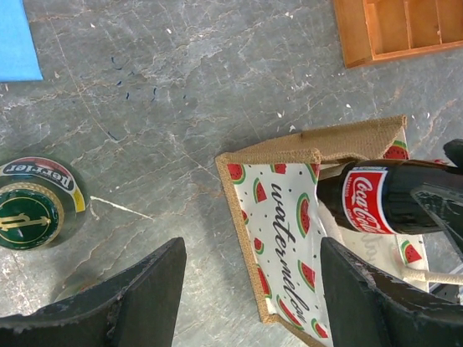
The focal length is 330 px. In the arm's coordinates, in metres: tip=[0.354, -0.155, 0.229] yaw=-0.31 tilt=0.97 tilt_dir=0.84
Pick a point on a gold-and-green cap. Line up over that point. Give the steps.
Gold-and-green cap: at (23, 213)
Going straight down, the gripper lands at: (145, 214)
Gap right in the image ≈ -0.088 m
Gap up in the image ≈ 0.015 m
Image right, in the arm's axes = (cos(yaw), sin(yaw)) = (cos(-0.31), sin(-0.31)) = (0.952, -0.305)
Image up, in the arm's axes = (-sin(yaw), cos(yaw)) = (0.305, 0.952)
Move = gap right × image right + gap up × image up = -0.088 × (0.952, -0.305) + 0.015 × (0.305, 0.952) = (-0.079, 0.041) m
Goal = tip + move = (0.354, -0.155) + (-0.079, 0.041) = (0.275, -0.114) m
Length of the move = √((-0.079)² + 0.041²) = 0.089 m
Already lined up (within 0.02 m)? 0.089 ≥ 0.02, so no
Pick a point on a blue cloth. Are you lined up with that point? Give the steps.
Blue cloth: at (10, 58)
Going straight down, the gripper lands at: (145, 214)
Gap right in the image ≈ -0.109 m
Gap up in the image ≈ 0.132 m
Image right, in the arm's axes = (cos(yaw), sin(yaw)) = (cos(-0.31), sin(-0.31)) = (0.952, -0.305)
Image up, in the arm's axes = (-sin(yaw), cos(yaw)) = (0.305, 0.952)
Move = gap right × image right + gap up × image up = -0.109 × (0.952, -0.305) + 0.132 × (0.305, 0.952) = (-0.064, 0.159) m
Goal = tip + move = (0.354, -0.155) + (-0.064, 0.159) = (0.290, 0.004) m
Length of the move = √((-0.064)² + 0.159²) = 0.171 m
Lined up (within 0.02 m)? 0.171 ≥ 0.02, so no
